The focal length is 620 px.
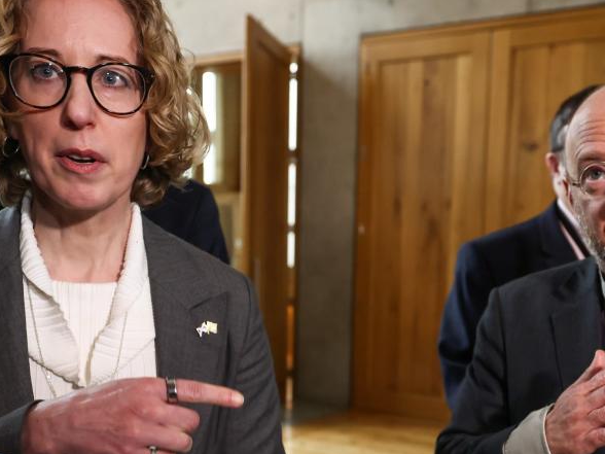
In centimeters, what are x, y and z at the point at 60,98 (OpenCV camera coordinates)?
(-42, -22, 108)

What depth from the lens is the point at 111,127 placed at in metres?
1.12

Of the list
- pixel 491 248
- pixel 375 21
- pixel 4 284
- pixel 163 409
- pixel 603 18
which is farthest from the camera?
pixel 375 21

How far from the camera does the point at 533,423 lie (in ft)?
3.95

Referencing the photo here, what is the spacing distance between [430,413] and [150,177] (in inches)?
163

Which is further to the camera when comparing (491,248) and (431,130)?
(431,130)

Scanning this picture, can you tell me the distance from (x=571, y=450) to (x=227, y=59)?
4.93 m

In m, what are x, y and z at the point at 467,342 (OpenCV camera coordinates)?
(0.58, 0.40, 2.15)

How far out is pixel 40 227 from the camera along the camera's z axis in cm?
120

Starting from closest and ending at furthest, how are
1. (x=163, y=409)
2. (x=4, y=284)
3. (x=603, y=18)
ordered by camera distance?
1. (x=163, y=409)
2. (x=4, y=284)
3. (x=603, y=18)

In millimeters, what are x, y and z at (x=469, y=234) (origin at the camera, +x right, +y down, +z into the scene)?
(1287, 58, 4760)

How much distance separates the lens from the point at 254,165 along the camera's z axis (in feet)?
14.8

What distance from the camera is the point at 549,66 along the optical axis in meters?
4.48

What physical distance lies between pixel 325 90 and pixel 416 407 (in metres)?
2.73

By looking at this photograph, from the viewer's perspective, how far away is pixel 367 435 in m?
4.59

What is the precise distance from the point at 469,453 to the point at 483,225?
11.6 ft

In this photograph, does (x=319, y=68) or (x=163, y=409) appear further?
(x=319, y=68)

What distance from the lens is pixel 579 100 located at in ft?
7.46

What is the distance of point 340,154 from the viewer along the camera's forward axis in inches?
207

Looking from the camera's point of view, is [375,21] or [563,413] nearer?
[563,413]

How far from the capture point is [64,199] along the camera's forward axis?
1087 millimetres

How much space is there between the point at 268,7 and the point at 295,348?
298cm

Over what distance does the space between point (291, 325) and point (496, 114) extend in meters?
2.47
